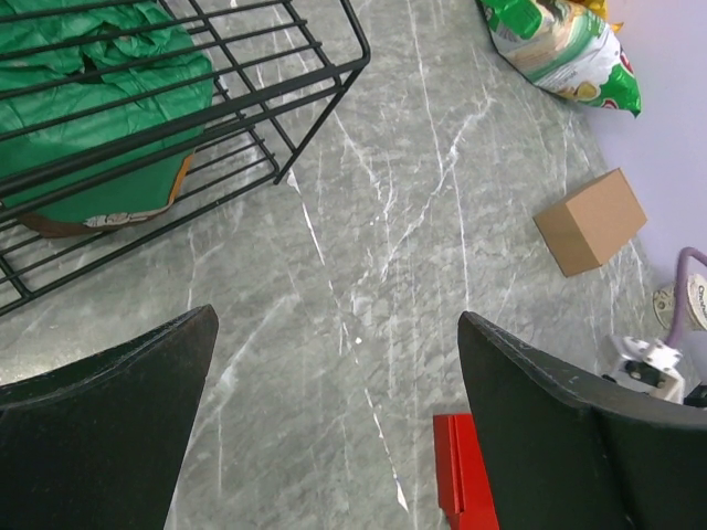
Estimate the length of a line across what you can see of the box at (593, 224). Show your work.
Physical size ≈ 9.5 cm
Endpoints: (575, 192), (611, 255)
Size in pixels = √((611 - 575)² + (255 - 192)²) = 73 px
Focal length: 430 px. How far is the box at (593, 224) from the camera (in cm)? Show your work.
Depth = focal length × physical size / size in pixels = 430 × 9.5 / 73 = 56.0 cm
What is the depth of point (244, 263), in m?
0.363
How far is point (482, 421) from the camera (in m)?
0.120
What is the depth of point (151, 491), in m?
0.104
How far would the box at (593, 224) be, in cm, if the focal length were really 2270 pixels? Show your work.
Depth = focal length × physical size / size in pixels = 2270 × 9.5 / 73 = 295.4 cm
